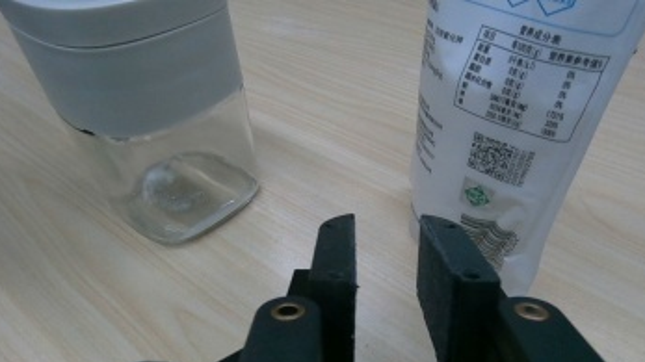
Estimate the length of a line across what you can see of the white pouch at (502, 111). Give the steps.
True size ~ 6.3 cm
Edges: (421, 75), (585, 149)
Size in the image = sqrt((585 - 421)**2 + (149 - 75)**2) = 180 px
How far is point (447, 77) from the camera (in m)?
0.136
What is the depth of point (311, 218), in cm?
22.3
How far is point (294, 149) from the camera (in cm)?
26.7
